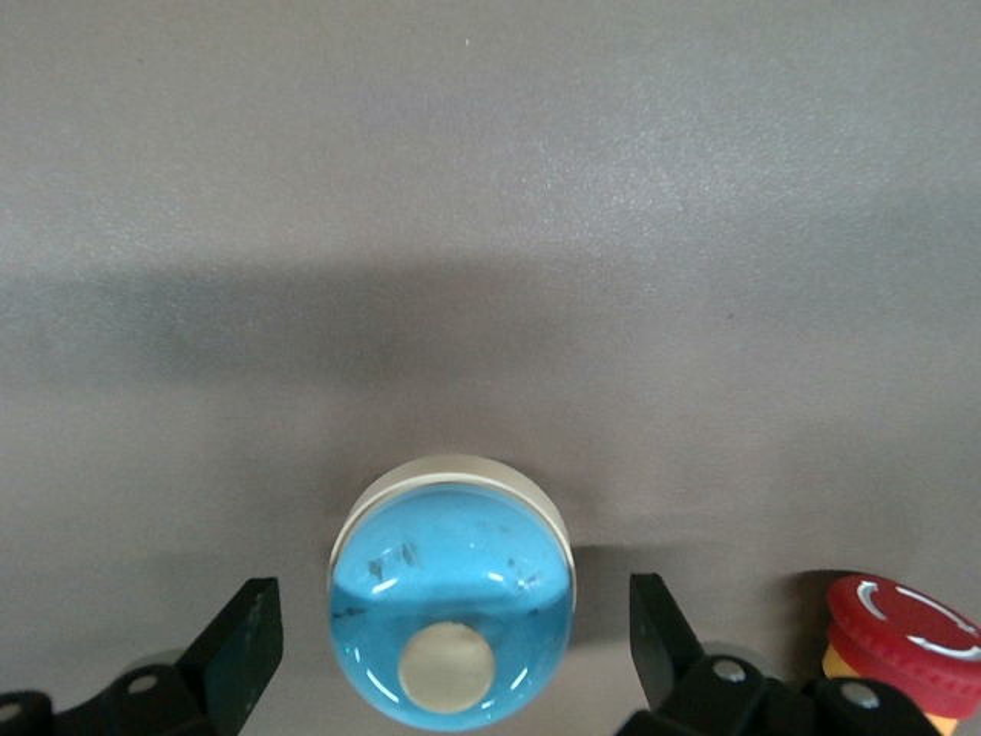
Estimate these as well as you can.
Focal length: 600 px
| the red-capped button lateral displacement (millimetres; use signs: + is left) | -106 |
